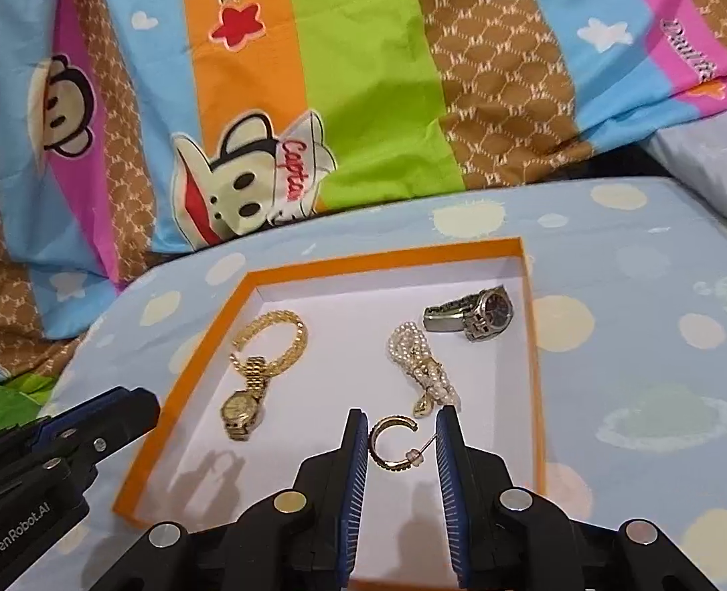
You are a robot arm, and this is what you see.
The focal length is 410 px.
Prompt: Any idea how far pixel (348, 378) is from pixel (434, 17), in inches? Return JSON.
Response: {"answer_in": 15.9}

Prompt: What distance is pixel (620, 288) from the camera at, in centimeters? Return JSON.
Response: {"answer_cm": 22.6}

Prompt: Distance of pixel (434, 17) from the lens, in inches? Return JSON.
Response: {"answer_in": 15.4}

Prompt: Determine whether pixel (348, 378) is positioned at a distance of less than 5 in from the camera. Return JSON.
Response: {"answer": false}

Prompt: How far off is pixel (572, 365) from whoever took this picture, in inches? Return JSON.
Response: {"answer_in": 7.8}

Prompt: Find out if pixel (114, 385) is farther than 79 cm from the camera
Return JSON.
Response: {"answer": false}

